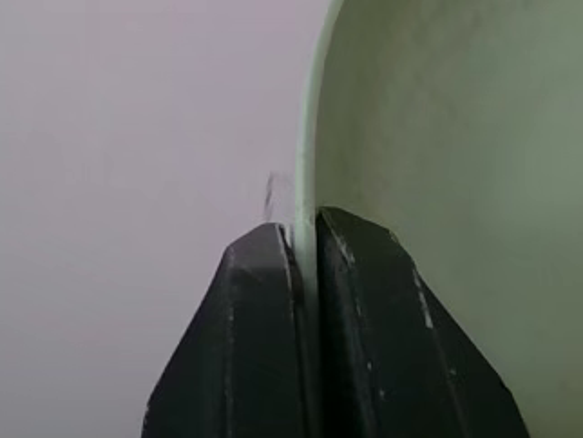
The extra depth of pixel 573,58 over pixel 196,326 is 3.1 in.
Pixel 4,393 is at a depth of 37.3 in.
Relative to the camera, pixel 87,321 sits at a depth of 34.1 in.
